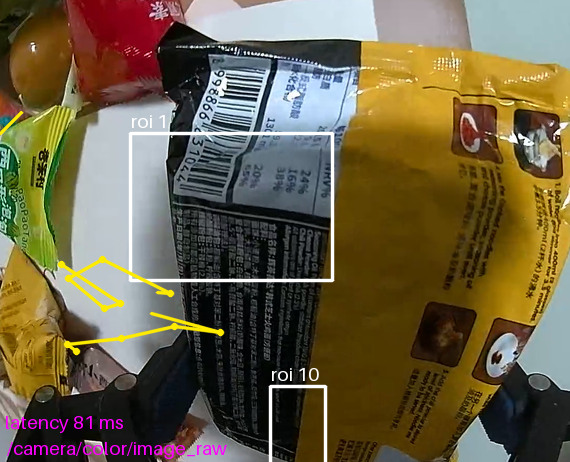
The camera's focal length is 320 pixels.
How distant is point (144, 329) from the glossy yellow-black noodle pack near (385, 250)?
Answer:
My estimate is 15.3 cm.
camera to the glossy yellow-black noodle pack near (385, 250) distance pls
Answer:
About 5.7 cm.
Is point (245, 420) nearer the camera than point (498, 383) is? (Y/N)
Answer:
N
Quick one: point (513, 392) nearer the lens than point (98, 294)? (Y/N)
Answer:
Y
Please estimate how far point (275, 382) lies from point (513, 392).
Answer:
Around 5.9 cm, point to point.
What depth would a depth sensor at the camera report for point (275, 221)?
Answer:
The depth is 5.8 cm.
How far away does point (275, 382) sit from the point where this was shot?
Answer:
It's roughly 7.3 cm from the lens.
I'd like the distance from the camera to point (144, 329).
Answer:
Estimated at 16.2 cm.
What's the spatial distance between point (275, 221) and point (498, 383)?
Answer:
Looks like 6.1 cm.
